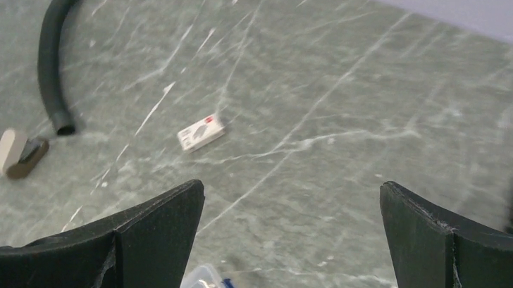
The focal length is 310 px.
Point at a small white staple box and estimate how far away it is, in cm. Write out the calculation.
Position in the image: (206, 129)
Opposite edges: (181, 144), (221, 122)
Size in the image = √((221 - 181)² + (144 - 122)²) = 46 px
Real size ≈ 6.0 cm
Distance = focal length × real size / size in the image = 310 × 6.0 / 46 = 40.4 cm
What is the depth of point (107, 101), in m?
0.467
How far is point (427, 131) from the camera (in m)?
0.409
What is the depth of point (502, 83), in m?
0.425
